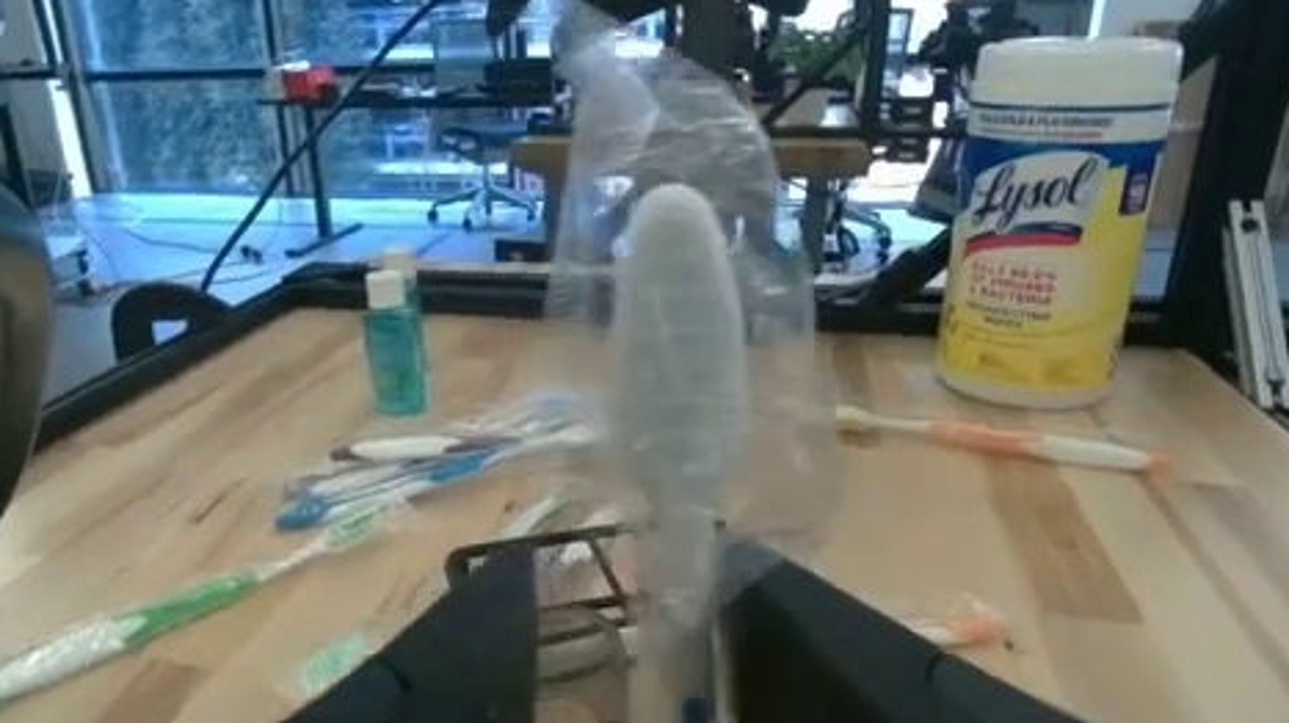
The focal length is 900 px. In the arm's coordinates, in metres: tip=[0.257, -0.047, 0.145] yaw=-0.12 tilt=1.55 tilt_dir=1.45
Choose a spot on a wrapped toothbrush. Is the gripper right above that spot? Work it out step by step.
Wrapped toothbrush: at (677, 456)
Going straight down, the gripper lands at: (637, 564)
Offset right in the image ≈ 0.004 m
Offset up in the image ≈ -0.006 m, ignoring height (the point only appears above the landing spot because of the viewpoint)
Image right, in the arm's axes = (cos(yaw), sin(yaw)) = (cos(-0.12), sin(-0.12)) = (0.993, -0.120)
Image up, in the arm's axes = (-sin(yaw), cos(yaw)) = (0.120, 0.993)
Move = offset right × image right + offset up × image up = 0.004 × (0.993, -0.120) + (-0.006) × (0.120, 0.993) = (0.003, -0.006) m
New position = tip + move = (0.257, -0.047) + (0.003, -0.006) = (0.260, -0.053) m
Length of the move = √(0.003² + (-0.006)²) = 0.007 m
Lined up (within 0.02 m)? 0.007 < 0.02, so yes
